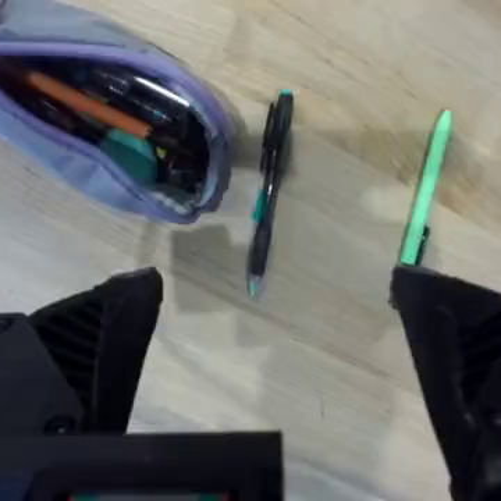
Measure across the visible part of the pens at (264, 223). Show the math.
Actual size: about 14.8 cm
Edges: (255, 297), (283, 89)
Size in the image = sqrt((283 - 255)^2 + (297 - 89)^2) = 210 px
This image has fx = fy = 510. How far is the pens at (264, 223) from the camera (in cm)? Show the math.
Distance = focal length * actual size / size in the image = 510 * 14.8 / 210 = 35.9 cm
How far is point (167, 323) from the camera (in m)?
0.371
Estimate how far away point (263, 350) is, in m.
0.380
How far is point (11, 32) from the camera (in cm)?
25.8
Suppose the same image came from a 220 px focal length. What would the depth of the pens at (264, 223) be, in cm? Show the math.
Distance = focal length * actual size / size in the image = 220 * 14.8 / 210 = 15.5 cm
